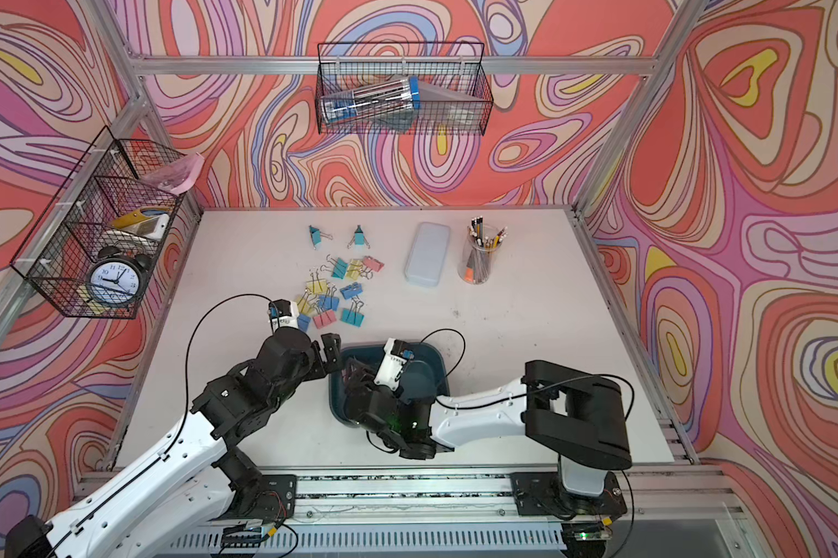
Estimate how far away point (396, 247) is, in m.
1.122
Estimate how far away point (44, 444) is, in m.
0.692
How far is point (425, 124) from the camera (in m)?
1.070
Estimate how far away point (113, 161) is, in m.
0.821
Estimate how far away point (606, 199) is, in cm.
114.4
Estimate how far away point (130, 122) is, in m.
0.883
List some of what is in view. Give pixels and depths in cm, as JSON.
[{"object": "yellow white box in basket", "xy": [152, 224], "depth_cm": 75.2}, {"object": "black alarm clock", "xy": [115, 281], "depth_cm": 68.6}, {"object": "pink item in basket", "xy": [177, 176], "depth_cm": 78.6}, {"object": "clear pen cup", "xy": [481, 243], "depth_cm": 93.3}]
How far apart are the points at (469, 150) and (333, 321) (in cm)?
59.8
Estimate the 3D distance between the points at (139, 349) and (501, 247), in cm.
90.7
